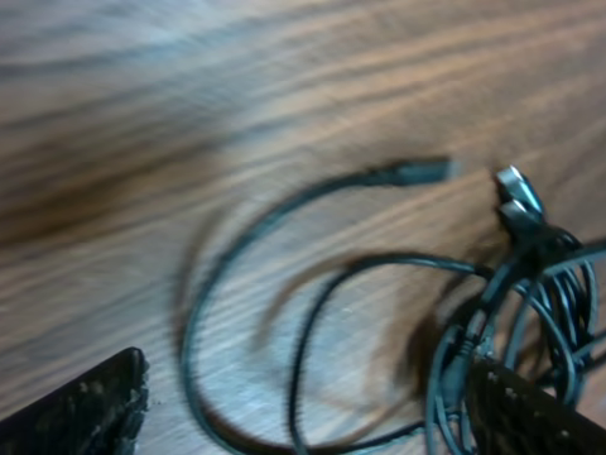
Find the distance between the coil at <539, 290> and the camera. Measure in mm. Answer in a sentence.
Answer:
The camera sees the coil at <539, 290> at a depth of 169 mm.
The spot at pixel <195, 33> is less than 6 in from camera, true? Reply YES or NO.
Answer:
YES.
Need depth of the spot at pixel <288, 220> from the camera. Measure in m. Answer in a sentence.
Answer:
In this image, the depth of the spot at pixel <288, 220> is roughly 0.145 m.
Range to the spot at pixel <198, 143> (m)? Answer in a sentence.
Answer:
Looking through the camera, the spot at pixel <198, 143> is about 0.129 m away.
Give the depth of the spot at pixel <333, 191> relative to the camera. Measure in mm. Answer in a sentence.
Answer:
Measured from the camera, the spot at pixel <333, 191> is 148 mm away.
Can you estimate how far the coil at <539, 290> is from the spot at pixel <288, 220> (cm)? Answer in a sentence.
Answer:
The real-world distance between the spot at pixel <288, 220> and the coil at <539, 290> is approximately 11.1 cm.
